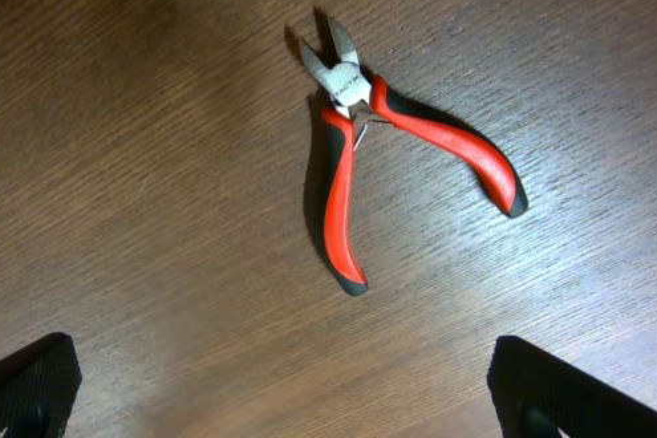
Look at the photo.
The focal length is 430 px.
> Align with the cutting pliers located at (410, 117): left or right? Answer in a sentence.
The cutting pliers located at (410, 117) lies to the gripper's right.
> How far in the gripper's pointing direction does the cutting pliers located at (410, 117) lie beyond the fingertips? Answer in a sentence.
Along the tool axis, the cutting pliers located at (410, 117) sits beyond the tool tip by 8.0 cm.
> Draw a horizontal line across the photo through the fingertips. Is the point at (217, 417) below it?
Yes.
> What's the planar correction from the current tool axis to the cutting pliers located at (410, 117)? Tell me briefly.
Move 4.7 cm to the right and 3.3 cm up.
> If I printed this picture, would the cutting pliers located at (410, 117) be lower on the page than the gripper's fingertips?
No.
